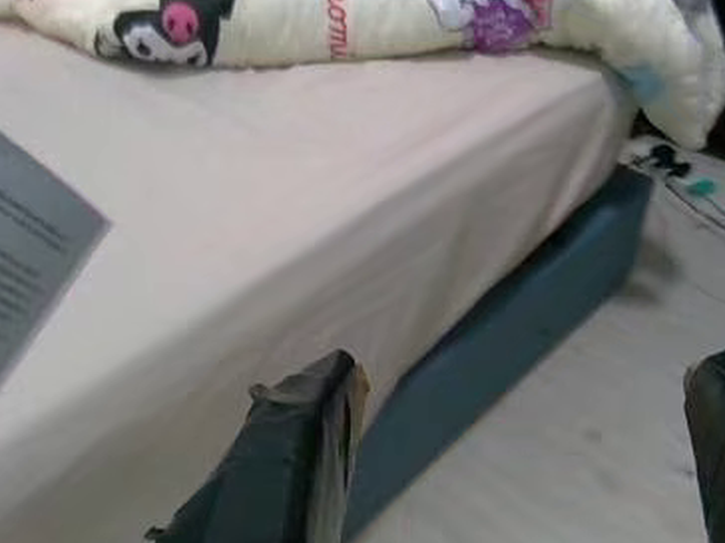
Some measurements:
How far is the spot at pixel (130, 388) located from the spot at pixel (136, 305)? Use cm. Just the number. 7.2
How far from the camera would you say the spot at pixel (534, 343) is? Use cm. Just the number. 108.2
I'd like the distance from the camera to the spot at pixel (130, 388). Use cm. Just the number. 58.3
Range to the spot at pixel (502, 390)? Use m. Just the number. 1.081
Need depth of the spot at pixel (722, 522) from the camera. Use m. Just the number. 0.086
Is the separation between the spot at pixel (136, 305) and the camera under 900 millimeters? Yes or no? Yes
